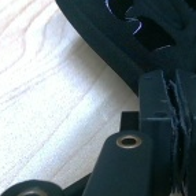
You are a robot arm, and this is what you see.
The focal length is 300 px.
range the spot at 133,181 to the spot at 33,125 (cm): 6.7
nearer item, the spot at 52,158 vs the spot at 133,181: spot at 133,181
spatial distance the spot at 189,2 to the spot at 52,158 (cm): 9.0
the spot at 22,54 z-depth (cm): 13.2
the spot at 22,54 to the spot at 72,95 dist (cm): 2.8
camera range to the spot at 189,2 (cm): 13.2
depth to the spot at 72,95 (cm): 12.4
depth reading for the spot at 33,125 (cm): 12.0
